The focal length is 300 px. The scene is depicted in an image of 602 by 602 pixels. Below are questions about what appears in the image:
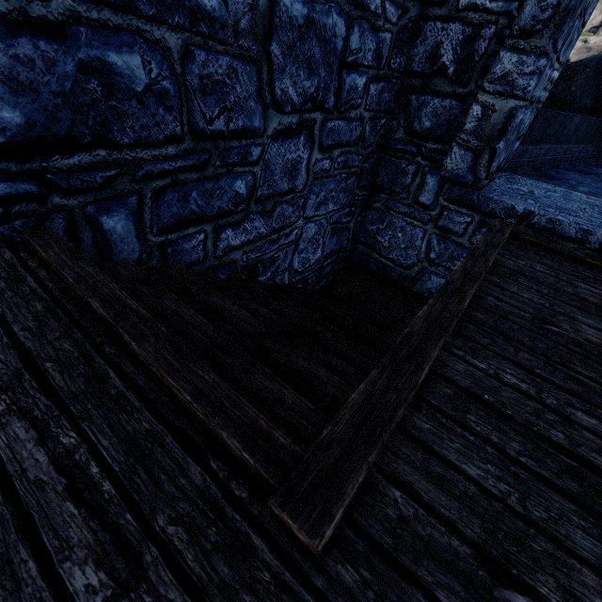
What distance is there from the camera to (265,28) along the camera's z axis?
7.49ft

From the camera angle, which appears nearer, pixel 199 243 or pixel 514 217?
pixel 199 243

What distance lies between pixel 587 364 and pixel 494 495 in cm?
109

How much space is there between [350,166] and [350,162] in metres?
0.07

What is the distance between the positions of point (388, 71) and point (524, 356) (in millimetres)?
3917

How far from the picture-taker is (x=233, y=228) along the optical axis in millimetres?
3055

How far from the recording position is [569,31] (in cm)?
333

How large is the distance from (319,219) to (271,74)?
2001 mm

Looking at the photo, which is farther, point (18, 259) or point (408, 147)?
point (408, 147)

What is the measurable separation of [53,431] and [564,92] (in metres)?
9.07

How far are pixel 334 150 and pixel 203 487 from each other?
384 centimetres

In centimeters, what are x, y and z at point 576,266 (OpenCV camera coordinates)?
(235, -29, 257)

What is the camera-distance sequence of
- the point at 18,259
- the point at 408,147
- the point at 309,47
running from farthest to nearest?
1. the point at 408,147
2. the point at 309,47
3. the point at 18,259

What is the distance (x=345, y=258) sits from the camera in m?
5.62

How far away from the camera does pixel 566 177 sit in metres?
6.36

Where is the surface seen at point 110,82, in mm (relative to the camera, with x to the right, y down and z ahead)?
(-1086, -1247, 1716)

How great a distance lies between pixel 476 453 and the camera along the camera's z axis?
43.2 inches

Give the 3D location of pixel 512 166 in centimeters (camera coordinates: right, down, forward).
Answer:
(373, -237, 532)

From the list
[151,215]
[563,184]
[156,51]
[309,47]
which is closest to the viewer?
[156,51]

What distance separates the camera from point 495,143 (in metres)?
3.58

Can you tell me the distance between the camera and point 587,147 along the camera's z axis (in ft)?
24.5

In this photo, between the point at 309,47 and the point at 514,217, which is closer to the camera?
the point at 309,47

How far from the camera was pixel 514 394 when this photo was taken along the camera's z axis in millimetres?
1346
